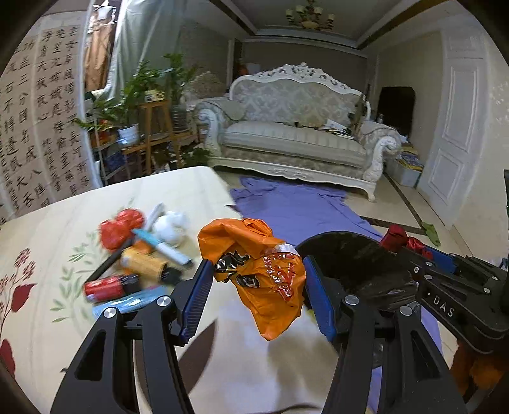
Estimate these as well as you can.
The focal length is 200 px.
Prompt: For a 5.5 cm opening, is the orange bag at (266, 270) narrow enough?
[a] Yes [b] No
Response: a

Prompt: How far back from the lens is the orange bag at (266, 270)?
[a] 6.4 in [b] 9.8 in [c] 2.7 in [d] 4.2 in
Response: d

